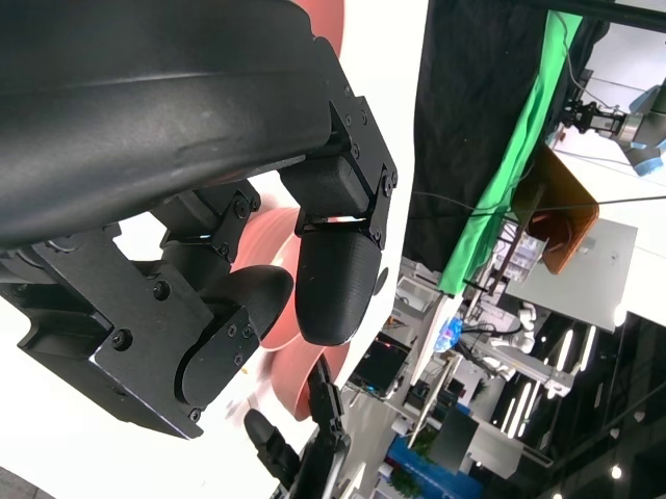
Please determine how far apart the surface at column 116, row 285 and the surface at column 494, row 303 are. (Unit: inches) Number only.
144.5
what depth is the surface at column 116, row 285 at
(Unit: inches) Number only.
2.8
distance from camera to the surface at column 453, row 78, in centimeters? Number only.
81.4
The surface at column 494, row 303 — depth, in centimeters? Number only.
345.6
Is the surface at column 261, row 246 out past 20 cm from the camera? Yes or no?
Yes
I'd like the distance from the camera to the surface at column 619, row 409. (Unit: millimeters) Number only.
3547
